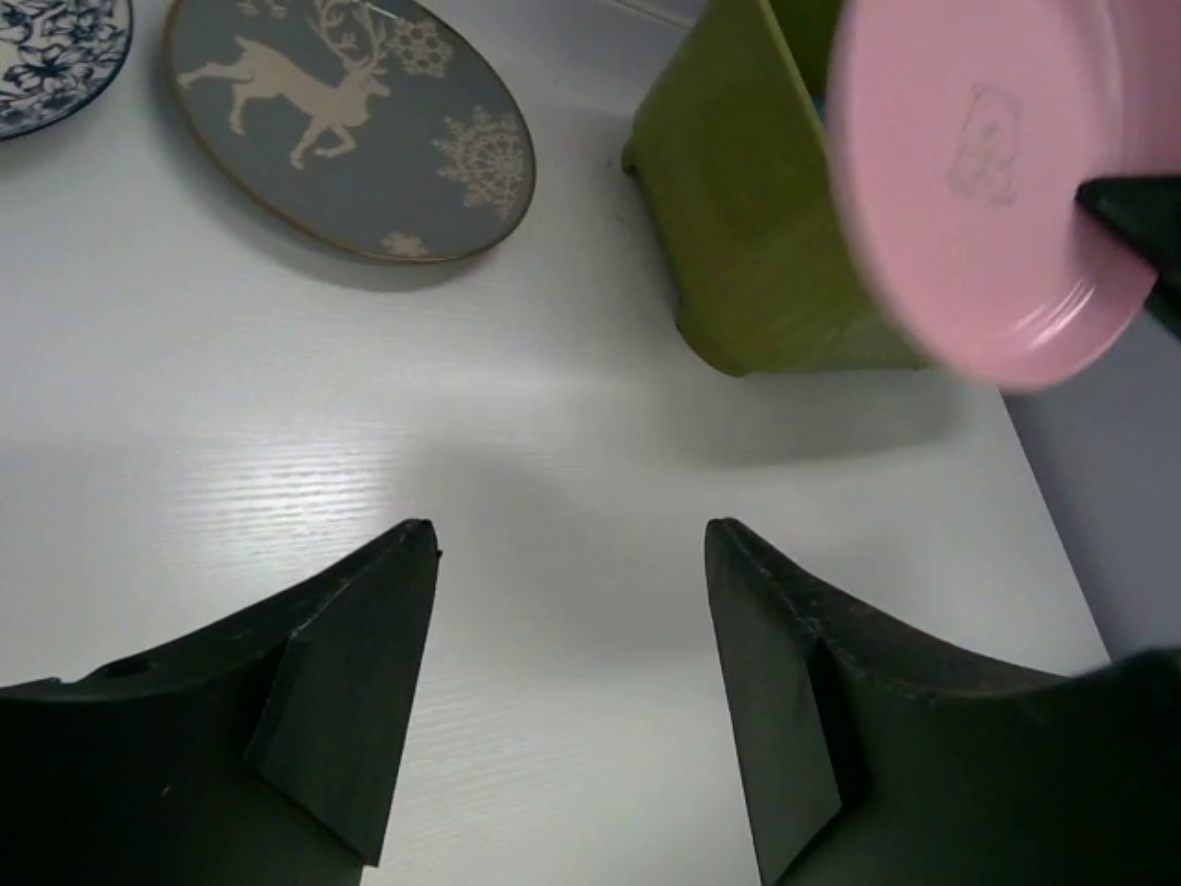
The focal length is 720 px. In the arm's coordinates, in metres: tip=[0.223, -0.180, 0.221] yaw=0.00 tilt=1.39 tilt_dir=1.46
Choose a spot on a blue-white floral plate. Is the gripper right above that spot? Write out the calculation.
Blue-white floral plate: pixel (63, 47)
Where the gripper would land: (328, 683)
Error right in the image ≈ -0.172 m
Error up in the image ≈ 0.277 m
Image right, in the arm's axes = (cos(yaw), sin(yaw)) = (cos(0.00), sin(0.00)) = (1.000, 0.000)
Image up, in the arm's axes = (-sin(yaw), cos(yaw)) = (0.000, 1.000)
Move = error right · image right + error up · image up = -0.172 · (1.000, 0.000) + 0.277 · (0.000, 1.000) = (-0.172, 0.277) m
New position = tip + move = (0.223, -0.180) + (-0.172, 0.277) = (0.051, 0.097) m
Length of the move = √((-0.172)² + 0.277²) = 0.326 m
Lined up (within 0.02 m)? 0.326 ≥ 0.02, so no
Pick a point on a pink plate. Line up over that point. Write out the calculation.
Pink plate: pixel (973, 109)
Where the gripper would land: (328, 683)
Error right in the image ≈ 0.158 m
Error up in the image ≈ 0.193 m
Image right, in the arm's axes = (cos(yaw), sin(yaw)) = (cos(0.00), sin(0.00)) = (1.000, 0.000)
Image up, in the arm's axes = (-sin(yaw), cos(yaw)) = (0.000, 1.000)
Move = error right · image right + error up · image up = 0.158 · (1.000, 0.000) + 0.193 · (0.000, 1.000) = (0.158, 0.193) m
New position = tip + move = (0.223, -0.180) + (0.158, 0.193) = (0.381, 0.013) m
Length of the move = √(0.158² + 0.193²) = 0.249 m
Lined up already (within 0.02 m)? 0.249 ≥ 0.02, so no
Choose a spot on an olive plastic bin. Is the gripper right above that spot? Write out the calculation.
Olive plastic bin: pixel (727, 157)
Where the gripper would land: (328, 683)
Error right in the image ≈ 0.167 m
Error up in the image ≈ 0.313 m
Image right, in the arm's axes = (cos(yaw), sin(yaw)) = (cos(0.00), sin(0.00)) = (1.000, 0.000)
Image up, in the arm's axes = (-sin(yaw), cos(yaw)) = (0.000, 1.000)
Move = error right · image right + error up · image up = 0.167 · (1.000, 0.000) + 0.313 · (0.000, 1.000) = (0.167, 0.313) m
New position = tip + move = (0.223, -0.180) + (0.167, 0.313) = (0.390, 0.133) m
Length of the move = √(0.167² + 0.313²) = 0.355 m
Lined up (within 0.02 m)? 0.355 ≥ 0.02, so no
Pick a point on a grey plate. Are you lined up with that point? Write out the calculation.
Grey plate: pixel (355, 115)
Where the gripper would land: (328, 683)
Error right in the image ≈ -0.040 m, after correcting for the viewing angle (in raw pixels, the point is right of the landing spot)
Error up in the image ≈ 0.319 m
Image right, in the arm's axes = (cos(yaw), sin(yaw)) = (cos(0.00), sin(0.00)) = (1.000, 0.000)
Image up, in the arm's axes = (-sin(yaw), cos(yaw)) = (0.000, 1.000)
Move = error right · image right + error up · image up = -0.040 · (1.000, 0.000) + 0.319 · (0.000, 1.000) = (-0.040, 0.319) m
New position = tip + move = (0.223, -0.180) + (-0.040, 0.319) = (0.183, 0.139) m
Length of the move = √((-0.040)² + 0.319²) = 0.321 m
Lined up (within 0.02 m)? 0.321 ≥ 0.02, so no
